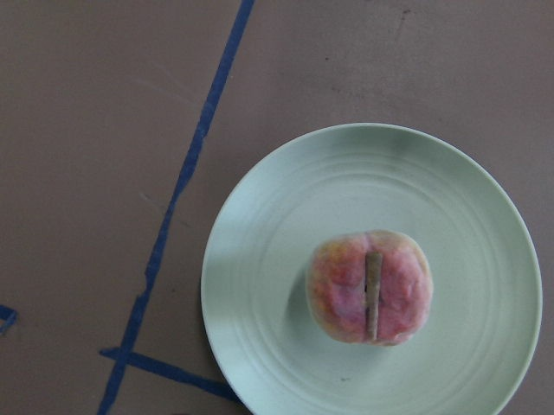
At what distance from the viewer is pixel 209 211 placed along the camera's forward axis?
308 millimetres

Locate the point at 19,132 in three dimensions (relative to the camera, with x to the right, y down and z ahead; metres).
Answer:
(-0.209, -0.059, 0.322)

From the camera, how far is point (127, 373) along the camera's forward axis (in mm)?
297

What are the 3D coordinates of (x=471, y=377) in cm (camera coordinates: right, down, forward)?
(13.2, 11.7, 27.4)

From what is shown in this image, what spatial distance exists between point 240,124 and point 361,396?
0.219 meters

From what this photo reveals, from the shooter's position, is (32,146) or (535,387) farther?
(32,146)

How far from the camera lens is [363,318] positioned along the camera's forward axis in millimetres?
231

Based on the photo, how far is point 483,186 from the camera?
0.280m

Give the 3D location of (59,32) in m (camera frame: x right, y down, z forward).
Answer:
(-0.182, -0.145, 0.331)

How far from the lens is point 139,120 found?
1.047 ft

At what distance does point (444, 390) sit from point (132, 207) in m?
0.263

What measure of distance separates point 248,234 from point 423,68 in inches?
7.43

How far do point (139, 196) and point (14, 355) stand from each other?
153mm

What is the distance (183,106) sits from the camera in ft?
1.047

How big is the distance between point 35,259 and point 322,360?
0.231m

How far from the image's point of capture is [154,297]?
302 mm

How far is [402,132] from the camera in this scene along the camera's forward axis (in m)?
0.284

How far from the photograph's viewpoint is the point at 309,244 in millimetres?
296

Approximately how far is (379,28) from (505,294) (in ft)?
0.729

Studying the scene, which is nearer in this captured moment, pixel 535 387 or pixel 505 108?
pixel 535 387

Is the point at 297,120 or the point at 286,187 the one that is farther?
the point at 297,120
